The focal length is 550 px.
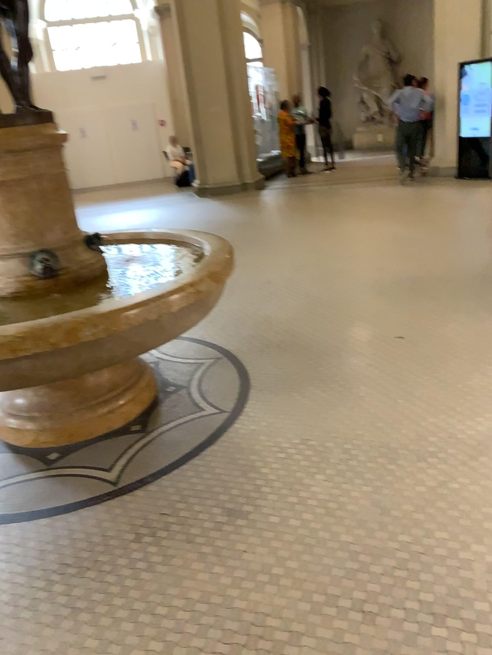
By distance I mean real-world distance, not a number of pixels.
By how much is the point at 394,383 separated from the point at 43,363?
70.2 inches

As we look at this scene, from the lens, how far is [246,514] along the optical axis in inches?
83.0

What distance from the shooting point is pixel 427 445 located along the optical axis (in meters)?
2.38

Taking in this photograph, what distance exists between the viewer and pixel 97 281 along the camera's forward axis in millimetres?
2729

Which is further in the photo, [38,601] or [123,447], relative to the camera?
[123,447]

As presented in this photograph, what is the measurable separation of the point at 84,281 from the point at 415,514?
1.83 metres

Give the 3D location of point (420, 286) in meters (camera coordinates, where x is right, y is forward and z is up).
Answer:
(1.38, 4.37, 0.31)

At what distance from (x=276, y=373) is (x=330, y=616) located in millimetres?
1659

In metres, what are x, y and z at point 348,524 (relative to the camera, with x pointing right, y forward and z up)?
(0.37, 2.00, -0.73)

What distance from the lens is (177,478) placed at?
2369 millimetres

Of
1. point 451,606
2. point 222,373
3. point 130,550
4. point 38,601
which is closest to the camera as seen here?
point 451,606

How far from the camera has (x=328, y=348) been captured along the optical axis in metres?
3.45

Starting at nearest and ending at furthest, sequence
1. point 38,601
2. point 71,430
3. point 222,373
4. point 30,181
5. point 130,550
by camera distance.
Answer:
point 38,601
point 130,550
point 30,181
point 71,430
point 222,373

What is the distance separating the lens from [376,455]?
236 cm

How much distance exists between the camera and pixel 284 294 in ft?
14.8

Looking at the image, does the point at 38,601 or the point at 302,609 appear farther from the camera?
the point at 38,601

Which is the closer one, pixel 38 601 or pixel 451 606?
pixel 451 606

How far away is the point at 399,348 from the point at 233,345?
1072 mm

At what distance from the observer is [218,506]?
2168mm

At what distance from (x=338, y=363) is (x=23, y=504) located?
1.83m

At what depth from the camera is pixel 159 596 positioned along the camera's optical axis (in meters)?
1.79

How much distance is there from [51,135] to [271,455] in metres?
1.78

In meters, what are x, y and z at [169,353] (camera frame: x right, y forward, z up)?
(-0.50, 3.54, -0.18)
